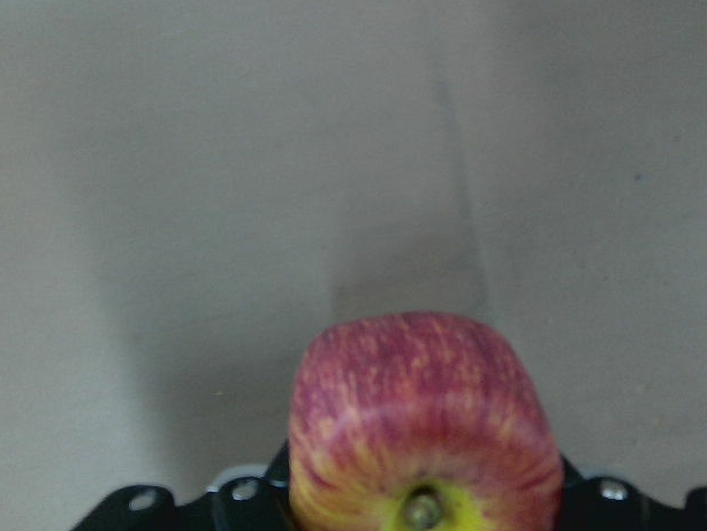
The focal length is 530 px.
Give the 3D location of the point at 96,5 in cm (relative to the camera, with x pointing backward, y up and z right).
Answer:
(-18.0, 8.8, -8.7)

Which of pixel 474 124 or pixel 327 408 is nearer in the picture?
pixel 327 408

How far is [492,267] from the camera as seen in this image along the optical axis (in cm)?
18.4

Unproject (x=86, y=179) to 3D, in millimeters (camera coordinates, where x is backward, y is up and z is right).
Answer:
(-186, 30, -92)

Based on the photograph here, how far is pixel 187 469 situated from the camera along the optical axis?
7.63 inches

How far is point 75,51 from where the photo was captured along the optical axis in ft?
0.597

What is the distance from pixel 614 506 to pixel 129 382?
0.517 ft

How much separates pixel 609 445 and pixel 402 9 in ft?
0.548

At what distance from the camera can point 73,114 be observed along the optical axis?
0.184 m

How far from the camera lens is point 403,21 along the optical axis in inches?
6.99

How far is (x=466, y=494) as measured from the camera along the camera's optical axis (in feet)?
0.340

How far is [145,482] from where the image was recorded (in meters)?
0.195

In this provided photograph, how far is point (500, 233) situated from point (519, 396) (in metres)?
0.086

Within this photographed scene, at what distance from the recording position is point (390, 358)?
0.358 feet

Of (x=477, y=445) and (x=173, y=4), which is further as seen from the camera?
(x=173, y=4)

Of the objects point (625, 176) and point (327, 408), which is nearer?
point (327, 408)

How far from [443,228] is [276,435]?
94 millimetres

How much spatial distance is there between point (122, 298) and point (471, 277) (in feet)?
0.402

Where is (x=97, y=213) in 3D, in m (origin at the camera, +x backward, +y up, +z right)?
(-0.187, 0.018, -0.089)

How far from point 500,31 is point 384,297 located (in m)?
0.098

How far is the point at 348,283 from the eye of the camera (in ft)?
0.609
